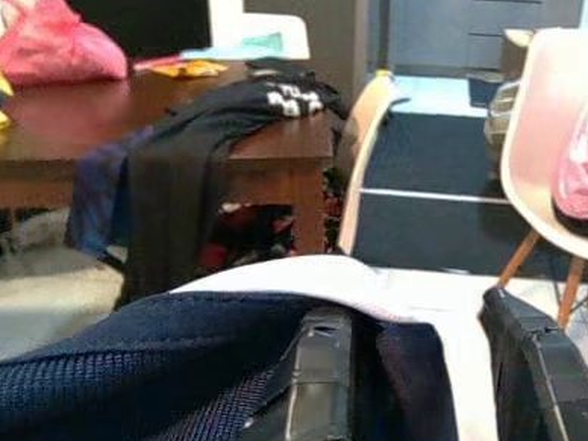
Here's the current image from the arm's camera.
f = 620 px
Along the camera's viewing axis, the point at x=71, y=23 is 119.4 cm out.
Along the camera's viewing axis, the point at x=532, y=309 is 9.5 cm out.
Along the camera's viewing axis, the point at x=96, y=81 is 122.7 cm out.
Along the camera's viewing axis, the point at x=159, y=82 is 120.2 cm out.
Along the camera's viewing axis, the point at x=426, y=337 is 9.4 cm out.
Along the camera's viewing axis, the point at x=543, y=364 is 7.8 cm out.
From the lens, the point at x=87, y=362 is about 9.9 cm away.
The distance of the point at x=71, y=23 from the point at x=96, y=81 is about 10.9 cm.
